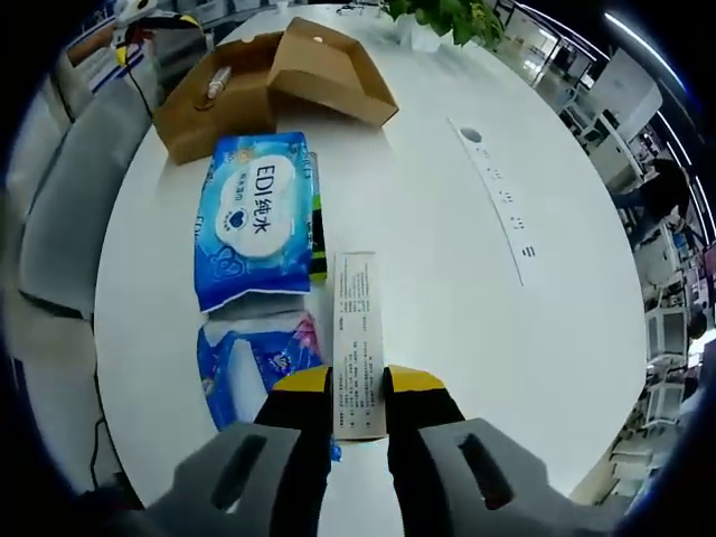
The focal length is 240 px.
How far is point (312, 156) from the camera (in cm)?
25.4
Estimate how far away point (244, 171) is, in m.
0.201
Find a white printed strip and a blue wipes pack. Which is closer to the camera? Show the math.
White printed strip: at (359, 405), depth ≈ 10.0 cm
Blue wipes pack: at (252, 229), depth ≈ 18.1 cm
Depths: 10.0 < 18.1
Closer to the camera: white printed strip
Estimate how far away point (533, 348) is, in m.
0.208
